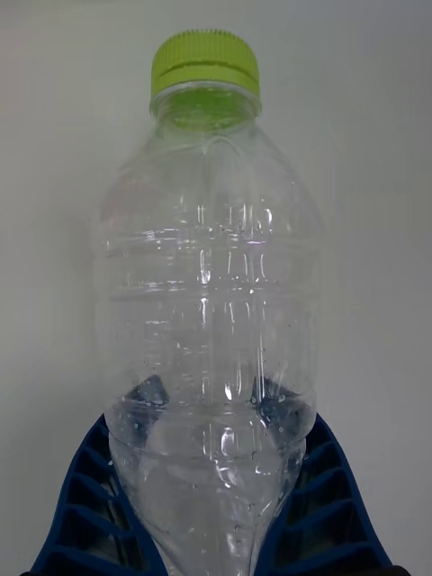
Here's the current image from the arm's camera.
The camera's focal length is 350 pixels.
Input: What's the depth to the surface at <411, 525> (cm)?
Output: approximately 12.1 centimetres
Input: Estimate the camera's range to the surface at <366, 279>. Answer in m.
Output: approximately 0.142 metres
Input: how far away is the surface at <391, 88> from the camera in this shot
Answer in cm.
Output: approximately 16.6 centimetres
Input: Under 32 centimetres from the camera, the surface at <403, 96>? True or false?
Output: true
